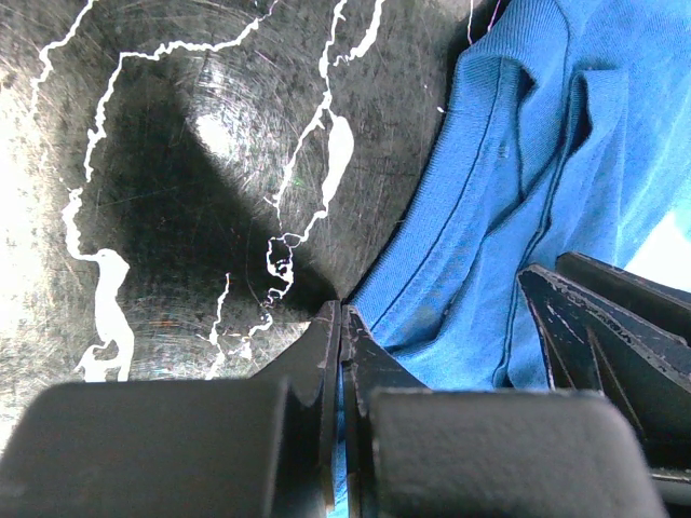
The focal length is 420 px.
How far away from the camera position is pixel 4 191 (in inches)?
3.63

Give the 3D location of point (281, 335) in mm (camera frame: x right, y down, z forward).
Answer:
(-23, 25, 146)

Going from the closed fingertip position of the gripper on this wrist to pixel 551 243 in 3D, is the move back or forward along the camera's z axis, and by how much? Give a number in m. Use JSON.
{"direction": "forward", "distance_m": 0.035}

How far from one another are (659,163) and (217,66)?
21.2cm

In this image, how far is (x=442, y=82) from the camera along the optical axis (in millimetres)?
134

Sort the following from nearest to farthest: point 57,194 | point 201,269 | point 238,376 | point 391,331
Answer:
point 57,194
point 201,269
point 238,376
point 391,331

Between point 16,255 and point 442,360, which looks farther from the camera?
point 442,360

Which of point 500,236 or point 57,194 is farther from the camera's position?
point 500,236

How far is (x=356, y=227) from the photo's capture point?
5.59 inches

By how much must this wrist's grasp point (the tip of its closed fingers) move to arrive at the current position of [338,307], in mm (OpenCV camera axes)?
(-1, -4, -5)

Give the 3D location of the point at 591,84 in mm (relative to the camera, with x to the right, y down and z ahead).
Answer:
(89, -65, 152)

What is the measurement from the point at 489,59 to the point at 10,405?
0.560ft

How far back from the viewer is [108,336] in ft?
0.384

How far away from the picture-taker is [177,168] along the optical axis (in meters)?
0.107

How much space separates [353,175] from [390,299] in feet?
0.170

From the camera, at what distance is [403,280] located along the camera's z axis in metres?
0.159

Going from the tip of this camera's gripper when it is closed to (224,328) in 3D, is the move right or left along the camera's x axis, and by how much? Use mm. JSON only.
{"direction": "left", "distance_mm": 37}

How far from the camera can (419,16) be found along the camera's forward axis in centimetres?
12.1

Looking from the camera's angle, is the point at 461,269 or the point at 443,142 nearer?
the point at 443,142

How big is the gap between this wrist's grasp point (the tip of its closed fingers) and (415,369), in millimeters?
46

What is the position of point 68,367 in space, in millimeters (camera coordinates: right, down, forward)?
(-77, 29, 115)

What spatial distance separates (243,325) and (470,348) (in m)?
0.103

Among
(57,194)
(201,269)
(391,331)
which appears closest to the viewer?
(57,194)

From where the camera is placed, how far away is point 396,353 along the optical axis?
0.557 ft

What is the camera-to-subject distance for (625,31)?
15.4 cm

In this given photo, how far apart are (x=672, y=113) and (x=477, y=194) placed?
11.2 cm
